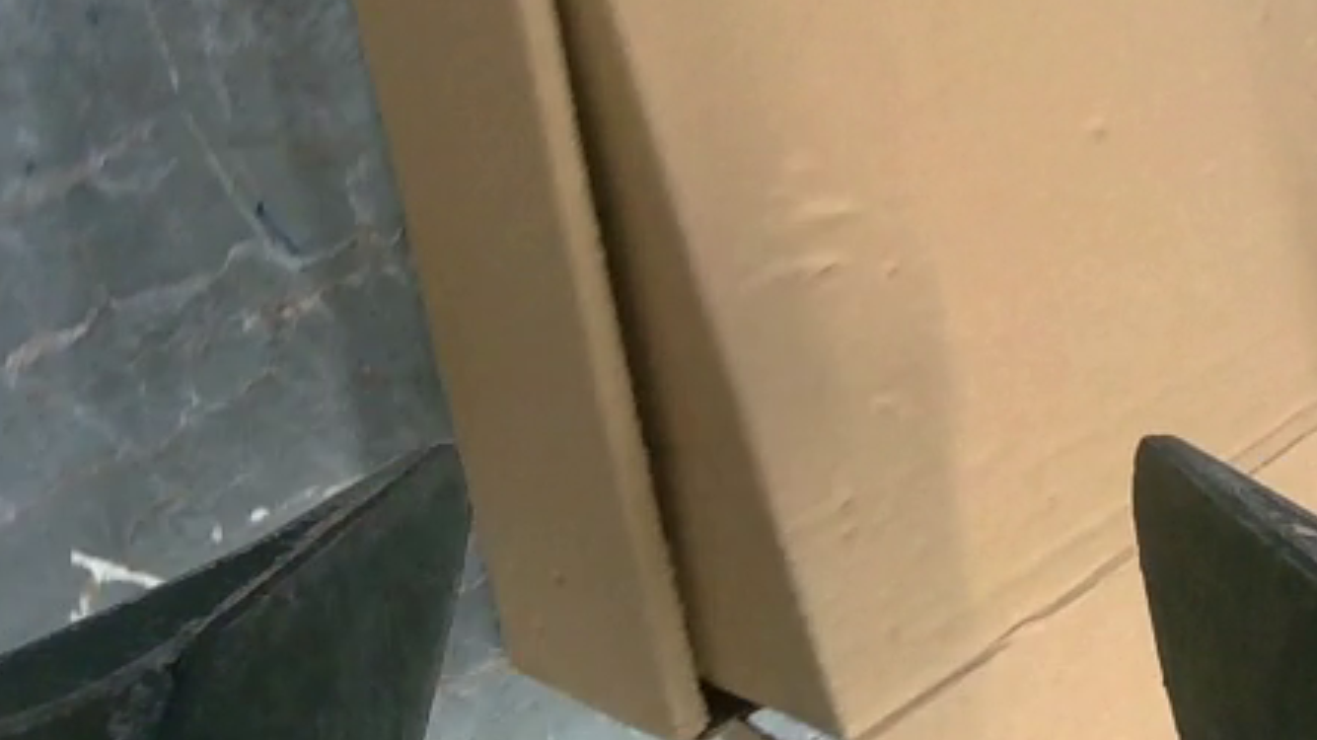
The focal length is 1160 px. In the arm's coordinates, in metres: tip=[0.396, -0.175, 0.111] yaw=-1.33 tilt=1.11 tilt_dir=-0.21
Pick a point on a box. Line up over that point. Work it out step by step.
Box: pixel (892, 105)
Where the gripper would land: (648, 456)
Error right in the image: about 0.038 m
Error up in the image: about 0.055 m
Image right, in the arm's axes = (cos(yaw), sin(yaw)) = (cos(-1.33), sin(-1.33)) = (0.238, -0.971)
Image up, in the arm's axes = (-sin(yaw), cos(yaw)) = (0.971, 0.238)
Move = error right * image right + error up * image up = 0.038 * (0.238, -0.971) + 0.055 * (0.971, 0.238) = (0.062, -0.024) m
New position = tip + move = (0.396, -0.175) + (0.062, -0.024) = (0.458, -0.199) m
Distance to move = sqrt(0.062^2 + (-0.024)^2) = 0.066 m
Already lined up (within 0.02 m)? 0.066 >= 0.02, so no
